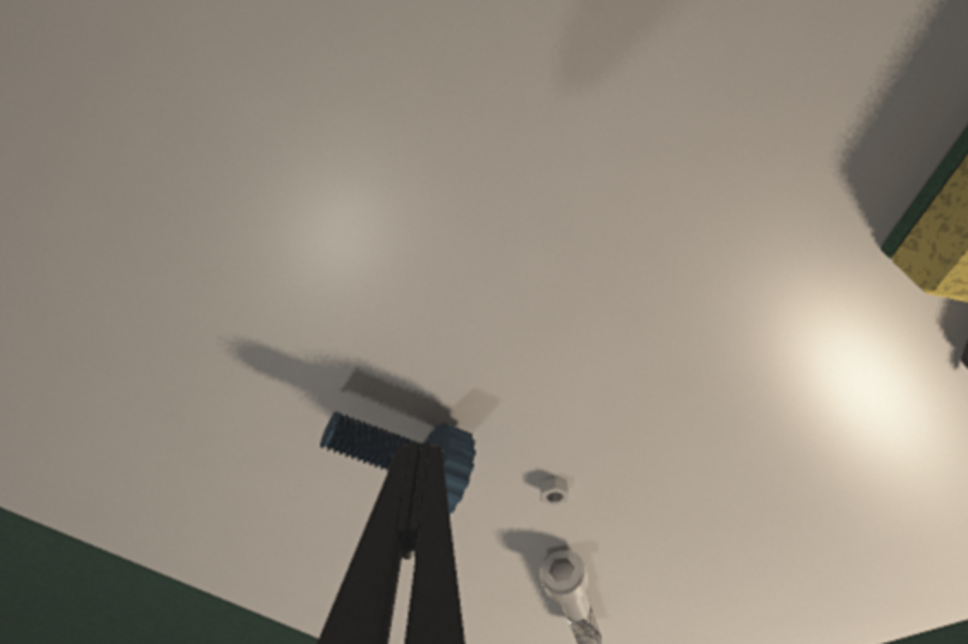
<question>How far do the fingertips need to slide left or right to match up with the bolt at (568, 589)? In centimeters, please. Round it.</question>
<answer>5 cm right, more or less.</answer>
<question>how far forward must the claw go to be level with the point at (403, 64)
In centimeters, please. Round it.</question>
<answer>Around 9 cm forward.</answer>
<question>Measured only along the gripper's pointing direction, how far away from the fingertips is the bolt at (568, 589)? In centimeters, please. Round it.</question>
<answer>6 cm ahead.</answer>
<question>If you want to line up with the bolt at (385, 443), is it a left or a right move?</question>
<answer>From what I can see, left.</answer>
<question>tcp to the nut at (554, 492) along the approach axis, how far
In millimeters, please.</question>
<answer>Approx. 81 mm.</answer>
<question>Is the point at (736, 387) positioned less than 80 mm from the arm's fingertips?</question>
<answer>Nope</answer>
